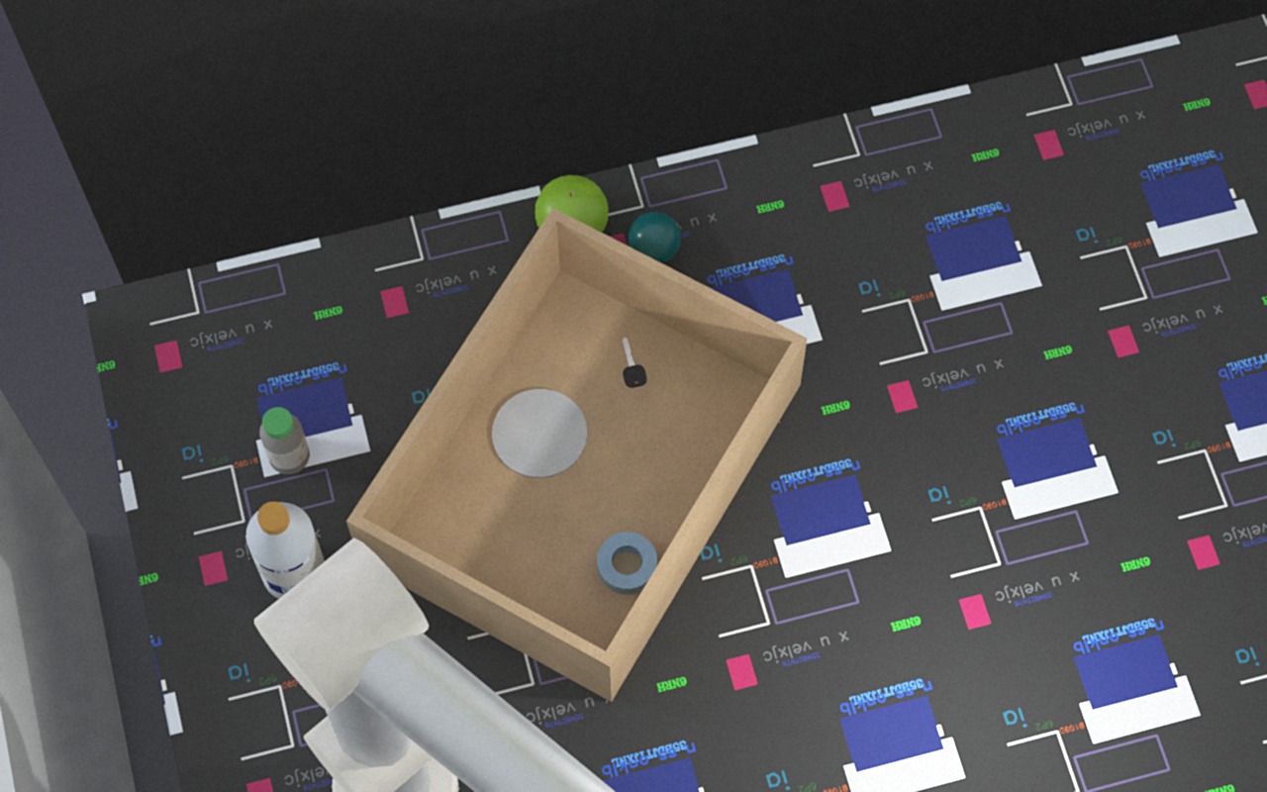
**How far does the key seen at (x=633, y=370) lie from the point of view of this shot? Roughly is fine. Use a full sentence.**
Measured from the camera, the key seen at (x=633, y=370) is 2.6 m away.

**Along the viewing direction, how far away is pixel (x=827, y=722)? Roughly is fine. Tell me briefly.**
The camera depth at pixel (x=827, y=722) is 2.5 m.

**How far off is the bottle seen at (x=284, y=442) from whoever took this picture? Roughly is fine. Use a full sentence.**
The range from the camera to the bottle seen at (x=284, y=442) is 2.5 m.

